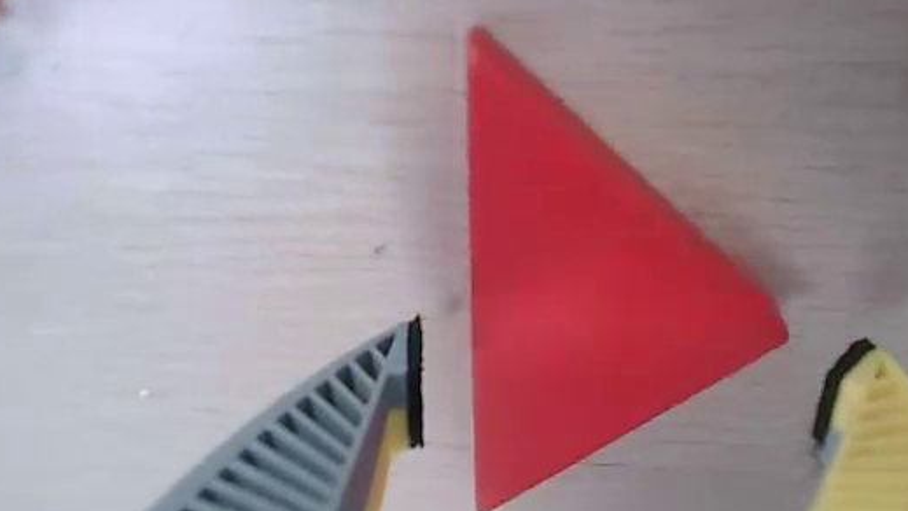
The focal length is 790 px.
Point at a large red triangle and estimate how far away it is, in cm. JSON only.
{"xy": [578, 293], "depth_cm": 11.3}
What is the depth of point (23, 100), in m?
0.11
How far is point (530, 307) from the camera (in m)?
0.12
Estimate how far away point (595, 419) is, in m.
0.12
